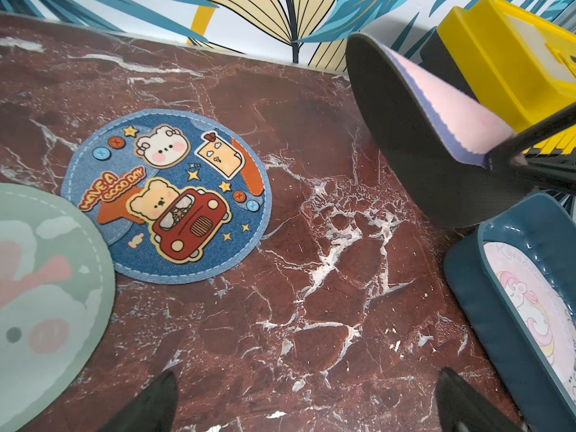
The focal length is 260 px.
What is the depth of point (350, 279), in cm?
29.2
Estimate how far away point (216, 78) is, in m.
0.33
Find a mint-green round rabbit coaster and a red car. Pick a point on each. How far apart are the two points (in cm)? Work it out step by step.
Mint-green round rabbit coaster: pixel (11, 307), depth ≈ 18.0 cm
Red car: pixel (195, 224), depth ≈ 25.0 cm
Offset across the image ≈ 11.2 cm
Depth offset = 25.0 - 18.0 = 7.0 cm
Distance = √(offset across the image² + depth offset²) = √(11.2² + 7.0²) = 13.2 cm
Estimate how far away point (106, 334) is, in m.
0.20
